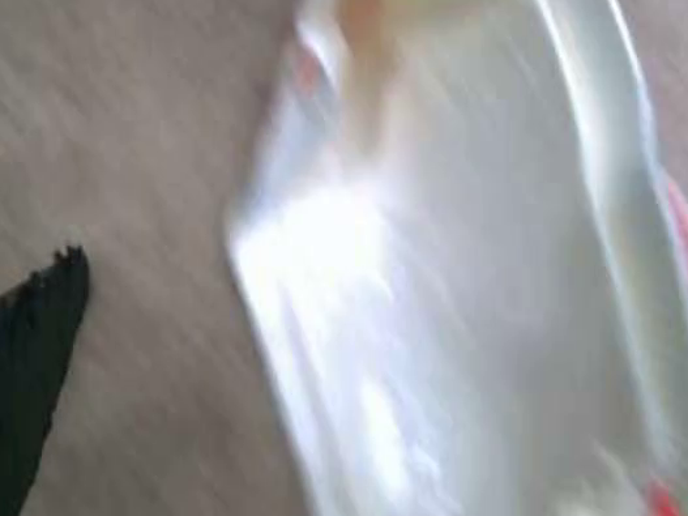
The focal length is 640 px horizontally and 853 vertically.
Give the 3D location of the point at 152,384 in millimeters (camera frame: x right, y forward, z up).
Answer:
(-35, 115, -17)

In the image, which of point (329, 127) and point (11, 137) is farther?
point (329, 127)

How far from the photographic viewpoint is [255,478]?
117 mm

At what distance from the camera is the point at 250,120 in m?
0.135

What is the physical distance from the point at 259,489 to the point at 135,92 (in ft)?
0.211

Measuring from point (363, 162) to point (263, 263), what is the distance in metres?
0.029

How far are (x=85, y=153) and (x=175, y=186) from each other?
1.8cm

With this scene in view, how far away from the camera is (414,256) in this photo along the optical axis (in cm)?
13.8

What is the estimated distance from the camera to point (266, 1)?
143 mm

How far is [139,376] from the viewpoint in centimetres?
11.4

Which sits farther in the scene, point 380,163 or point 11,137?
point 380,163

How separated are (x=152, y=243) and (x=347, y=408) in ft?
0.150

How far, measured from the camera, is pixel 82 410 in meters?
0.109

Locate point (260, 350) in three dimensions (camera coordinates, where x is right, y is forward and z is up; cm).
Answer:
(-1.6, 12.4, -1.4)

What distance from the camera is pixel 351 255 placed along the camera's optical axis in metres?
0.137

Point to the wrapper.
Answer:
(475,329)

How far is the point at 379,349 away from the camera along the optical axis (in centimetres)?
13.2
